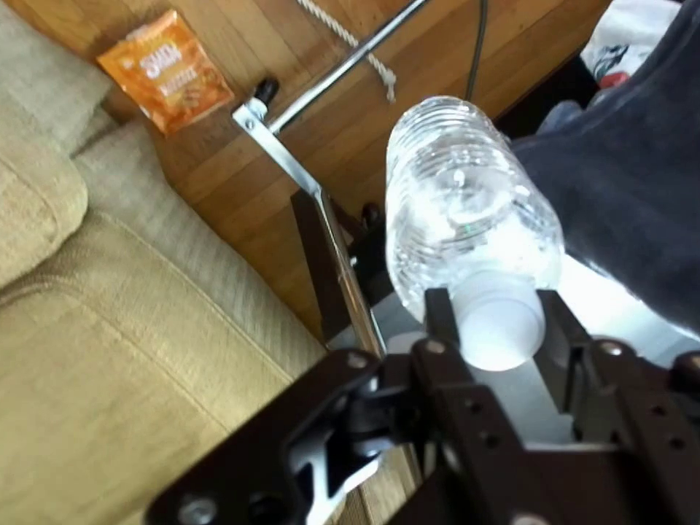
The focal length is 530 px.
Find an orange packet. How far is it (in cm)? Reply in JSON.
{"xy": [170, 72], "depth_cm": 82.9}
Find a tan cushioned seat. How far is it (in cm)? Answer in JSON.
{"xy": [68, 350], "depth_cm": 52.2}
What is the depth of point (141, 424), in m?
0.58
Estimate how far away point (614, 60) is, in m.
0.59
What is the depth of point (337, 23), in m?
0.86
